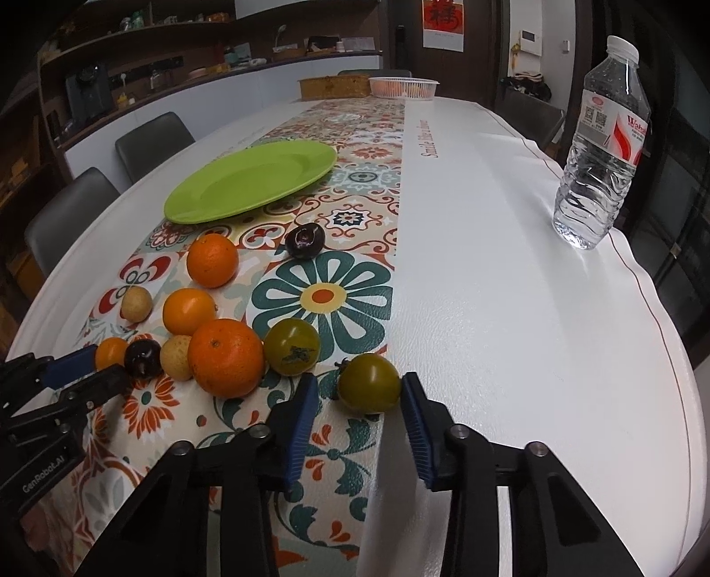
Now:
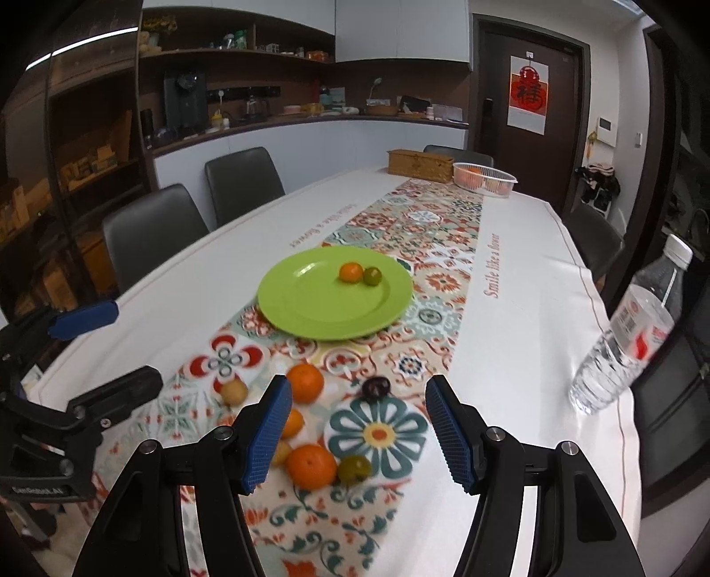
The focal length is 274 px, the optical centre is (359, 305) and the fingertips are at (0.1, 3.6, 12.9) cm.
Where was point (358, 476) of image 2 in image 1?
[299, 352]
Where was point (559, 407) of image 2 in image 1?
[549, 238]
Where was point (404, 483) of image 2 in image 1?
[377, 354]
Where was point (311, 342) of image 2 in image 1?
[224, 229]
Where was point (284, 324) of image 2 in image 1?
[190, 218]
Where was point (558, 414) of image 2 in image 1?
[550, 245]
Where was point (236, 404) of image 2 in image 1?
[143, 318]
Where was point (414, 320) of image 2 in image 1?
[344, 182]
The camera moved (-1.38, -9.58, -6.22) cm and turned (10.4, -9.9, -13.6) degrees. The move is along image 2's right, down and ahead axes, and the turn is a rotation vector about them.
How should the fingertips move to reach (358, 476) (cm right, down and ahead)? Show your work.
In image 1: (299, 352)
Lens distortion: too large to triangulate
Depth by eye ≈ 18.6 cm
Right of the camera ≈ -0.1 cm
Down from the camera ≈ 13.4 cm
Offset = (right, down, depth) − fingertips = (-0.1, 13.4, 18.6) − (0.1, 3.6, 12.9) = (-0.2, 9.8, 5.7) cm
Would the fingertips close on that exact spot? no
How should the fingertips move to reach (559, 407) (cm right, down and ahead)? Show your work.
In image 1: (549, 238)
Lens distortion: too large to triangulate
Depth by eye ≈ 23.9 cm
Right of the camera ≈ 23.2 cm
Down from the camera ≈ 11.8 cm
Offset = (right, down, depth) − fingertips = (23.2, 11.8, 23.9) − (0.1, 3.6, 12.9) = (23.1, 8.2, 11.0) cm
Would the fingertips close on that exact spot? no
